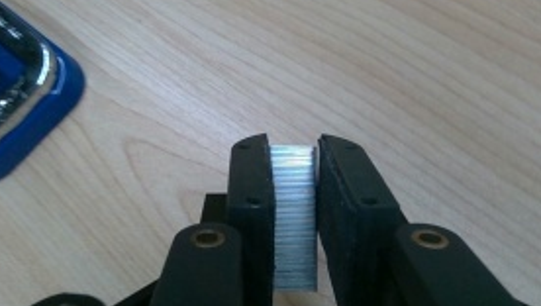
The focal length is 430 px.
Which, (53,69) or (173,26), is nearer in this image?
(53,69)

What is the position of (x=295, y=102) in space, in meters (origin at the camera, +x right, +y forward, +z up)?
(0.009, 0.153, 0.018)

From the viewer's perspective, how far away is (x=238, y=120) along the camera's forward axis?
15.2cm

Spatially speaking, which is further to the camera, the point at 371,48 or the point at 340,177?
the point at 371,48

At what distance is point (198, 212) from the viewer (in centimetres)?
14.2

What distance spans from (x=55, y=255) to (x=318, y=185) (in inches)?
3.72

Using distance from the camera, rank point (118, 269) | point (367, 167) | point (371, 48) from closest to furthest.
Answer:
point (367, 167) → point (118, 269) → point (371, 48)

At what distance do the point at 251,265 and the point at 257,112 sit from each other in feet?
0.273

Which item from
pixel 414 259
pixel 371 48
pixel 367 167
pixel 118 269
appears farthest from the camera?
pixel 371 48

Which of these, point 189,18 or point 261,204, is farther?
point 189,18

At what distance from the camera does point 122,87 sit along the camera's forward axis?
0.517ft

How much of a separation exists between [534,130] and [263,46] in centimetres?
10.0

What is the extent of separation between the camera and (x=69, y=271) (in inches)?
5.38

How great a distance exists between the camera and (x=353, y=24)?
16.3 cm

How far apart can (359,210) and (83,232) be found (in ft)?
0.341

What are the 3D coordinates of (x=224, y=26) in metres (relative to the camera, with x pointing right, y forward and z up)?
(-0.018, 0.165, 0.049)

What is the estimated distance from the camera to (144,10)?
16.8 cm

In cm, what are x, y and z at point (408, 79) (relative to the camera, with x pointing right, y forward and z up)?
(5.0, 15.5, 2.7)

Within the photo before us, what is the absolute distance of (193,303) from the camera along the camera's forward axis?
56mm

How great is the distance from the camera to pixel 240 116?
0.152 m

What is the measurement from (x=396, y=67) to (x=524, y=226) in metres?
0.067

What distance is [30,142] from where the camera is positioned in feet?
0.481

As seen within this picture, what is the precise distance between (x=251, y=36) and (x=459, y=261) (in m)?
0.121
